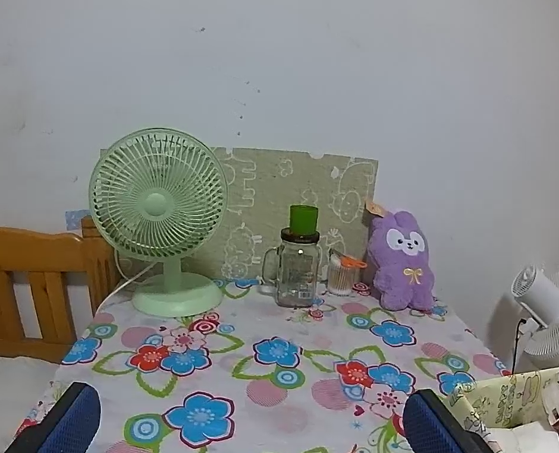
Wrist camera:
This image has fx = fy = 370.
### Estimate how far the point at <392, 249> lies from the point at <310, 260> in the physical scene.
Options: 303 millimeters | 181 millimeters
181 millimeters

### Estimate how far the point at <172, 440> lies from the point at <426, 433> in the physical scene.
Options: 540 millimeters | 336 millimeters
336 millimeters

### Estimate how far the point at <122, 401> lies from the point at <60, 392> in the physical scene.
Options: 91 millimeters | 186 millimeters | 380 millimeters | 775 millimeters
91 millimeters

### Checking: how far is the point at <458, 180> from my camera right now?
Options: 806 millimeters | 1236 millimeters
806 millimeters

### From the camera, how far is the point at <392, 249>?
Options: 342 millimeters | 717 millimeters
717 millimeters

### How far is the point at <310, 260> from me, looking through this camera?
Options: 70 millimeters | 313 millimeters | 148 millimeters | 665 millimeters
665 millimeters

